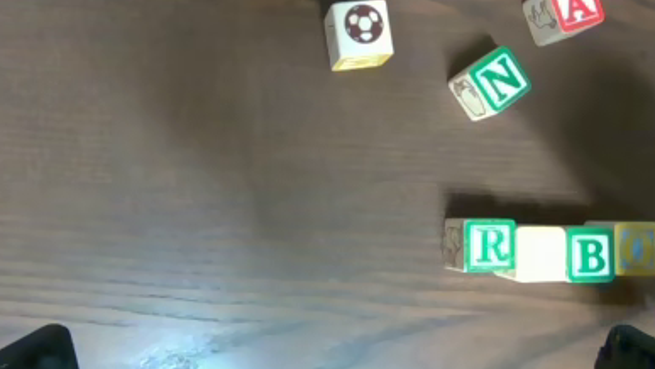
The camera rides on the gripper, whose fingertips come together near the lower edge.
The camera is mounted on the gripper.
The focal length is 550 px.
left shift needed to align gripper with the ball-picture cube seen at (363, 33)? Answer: no
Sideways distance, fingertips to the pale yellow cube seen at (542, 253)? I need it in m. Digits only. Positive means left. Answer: -0.116
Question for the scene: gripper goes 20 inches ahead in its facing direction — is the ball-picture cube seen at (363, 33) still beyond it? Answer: no
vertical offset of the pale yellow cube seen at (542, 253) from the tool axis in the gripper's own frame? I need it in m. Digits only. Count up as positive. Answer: -0.103
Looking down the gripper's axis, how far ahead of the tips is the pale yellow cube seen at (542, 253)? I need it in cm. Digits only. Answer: 17.9
